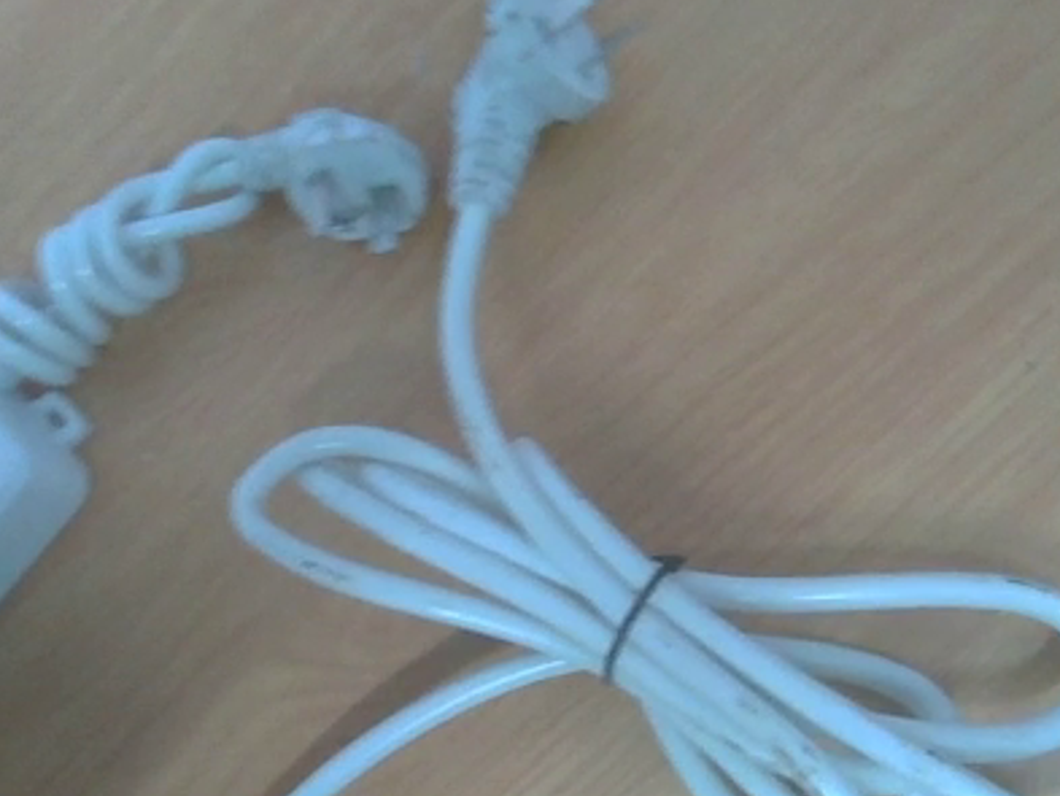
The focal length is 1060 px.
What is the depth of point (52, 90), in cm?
30.2
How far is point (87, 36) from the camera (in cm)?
30.0
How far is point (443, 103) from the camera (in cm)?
26.6
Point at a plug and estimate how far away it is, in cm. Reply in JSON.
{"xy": [540, 68], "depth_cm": 23.2}
